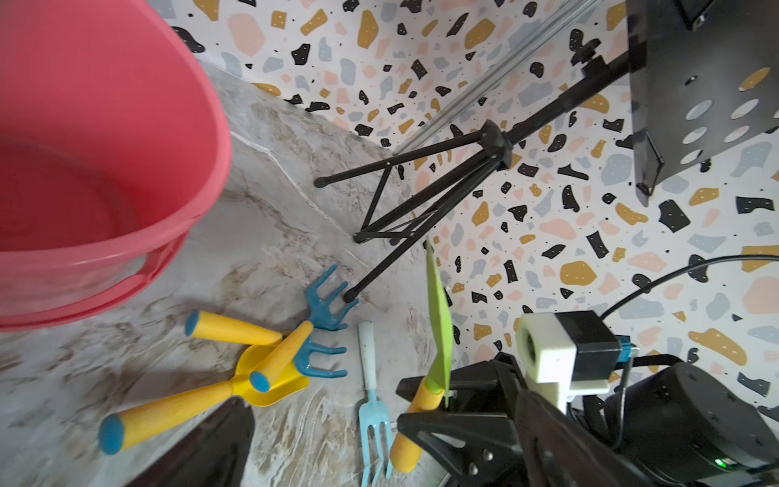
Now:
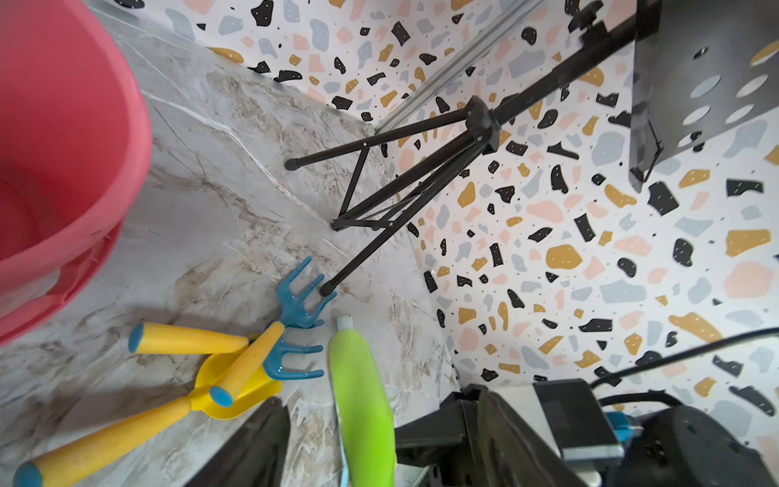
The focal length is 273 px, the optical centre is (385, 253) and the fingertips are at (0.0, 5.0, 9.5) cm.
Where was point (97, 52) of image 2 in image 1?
[195, 84]
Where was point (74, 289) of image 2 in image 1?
[156, 272]
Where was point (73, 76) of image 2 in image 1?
[174, 103]
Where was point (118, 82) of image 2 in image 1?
[210, 107]
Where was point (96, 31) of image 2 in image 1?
[199, 70]
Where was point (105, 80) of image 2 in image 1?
[200, 106]
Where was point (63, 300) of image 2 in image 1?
[148, 280]
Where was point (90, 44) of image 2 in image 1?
[193, 80]
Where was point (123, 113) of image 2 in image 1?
[213, 131]
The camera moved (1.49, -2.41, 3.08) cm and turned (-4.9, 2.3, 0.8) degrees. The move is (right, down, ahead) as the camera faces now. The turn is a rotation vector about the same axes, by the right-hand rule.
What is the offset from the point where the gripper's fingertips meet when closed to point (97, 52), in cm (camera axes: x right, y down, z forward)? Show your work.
Same point in image 1: (195, 84)
Lens distortion: small
Corrected for the turn = (195, 84) rotated by (4.9, -2.3, -0.8) degrees = (163, 47)
Disparity in x = 163 - 97 = 66 px
Pixels from centre = 163 - 385 = -222 px
Depth = (focal length · move right - pixels from centre · move ahead) / disparity = (273 · 1.49 - (-222) · 3.08) / 66 = (406.77 - (-683.76)) / 66 = 1090.53 / 66 = 16.5 cm
Right of the camera ≈ -17.4 cm
Down from the camera ≈ -11.4 cm
Offset = (right, down, depth) - fingertips = (-17.4, -11.4, 16.5) - (0.0, 5.0, 9.5) = (-17.4, -16.4, 7.0) cm
If I closed now, would that point be between the fingertips? no
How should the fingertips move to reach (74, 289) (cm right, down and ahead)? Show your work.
Same point in image 1: (156, 272)
Lens distortion: small
Corrected for the turn = (156, 272) rotated by (4.9, -2.3, -0.8) degrees = (138, 252)
Disparity in x = 138 - 74 = 64 px
Pixels from centre = 138 - 385 = -247 px
Depth = (focal length · move right - pixels from centre · move ahead) / disparity = (273 · 1.49 - (-247) · 3.08) / 64 = (406.77 - (-760.76)) / 64 = 1167.53 / 64 = 18.2 cm
Right of the camera ≈ -20.8 cm
Down from the camera ≈ 2.2 cm
Offset = (right, down, depth) - fingertips = (-20.8, 2.2, 18.2) - (0.0, 5.0, 9.5) = (-20.8, -2.8, 8.7) cm
If I closed now, would that point be between the fingertips? no
